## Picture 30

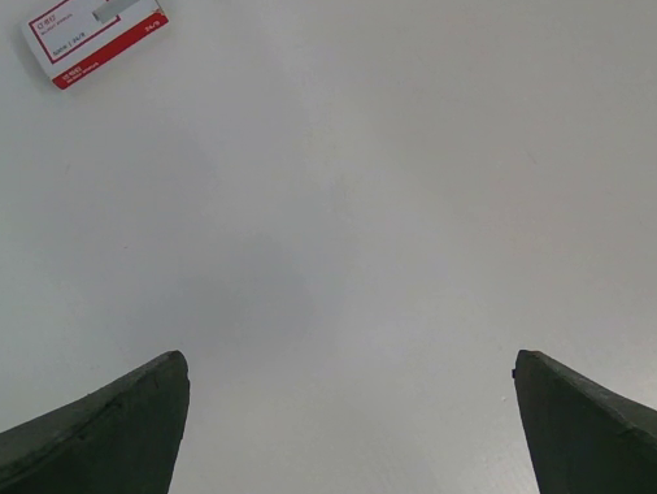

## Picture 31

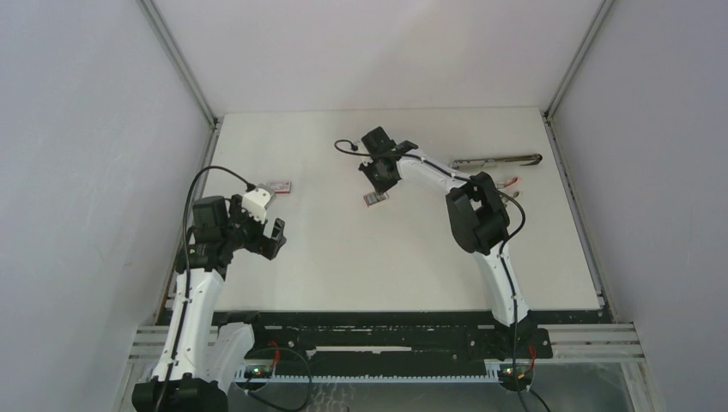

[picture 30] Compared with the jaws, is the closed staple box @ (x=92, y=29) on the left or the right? left
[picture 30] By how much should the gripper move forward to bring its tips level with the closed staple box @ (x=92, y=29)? 0.208 meters
